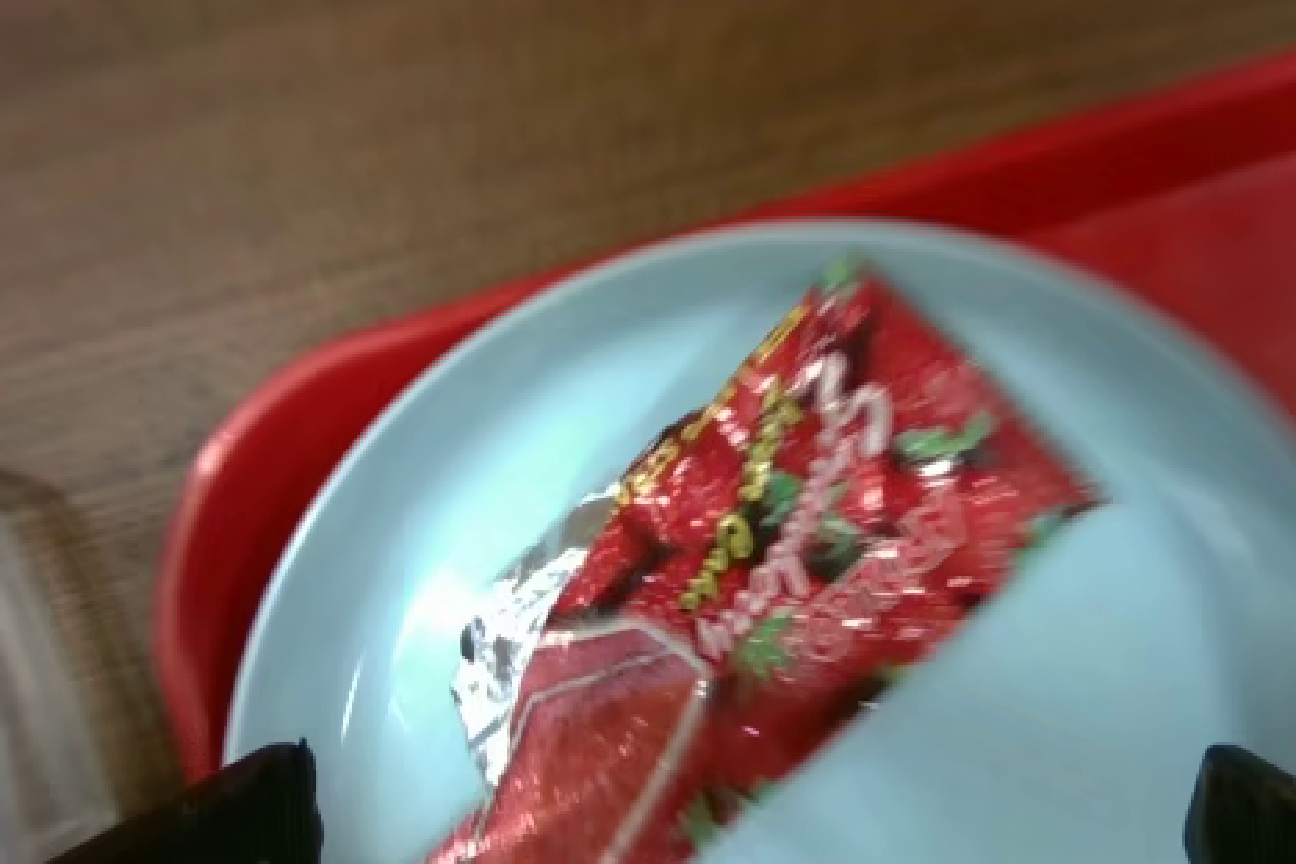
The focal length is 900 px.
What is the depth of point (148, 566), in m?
0.159
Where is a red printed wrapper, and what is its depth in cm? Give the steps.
Position in the image: (823, 516)
Edges: (561, 529), (788, 772)
Size in pixels = √((788 - 561)² + (772 - 529)²) = 333 px
True size ≈ 5.5 cm
Depth = focal length · true size / size in pixels = 900 · 5.5 / 333 = 14.9 cm
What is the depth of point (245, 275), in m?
0.159
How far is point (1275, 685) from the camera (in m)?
0.144
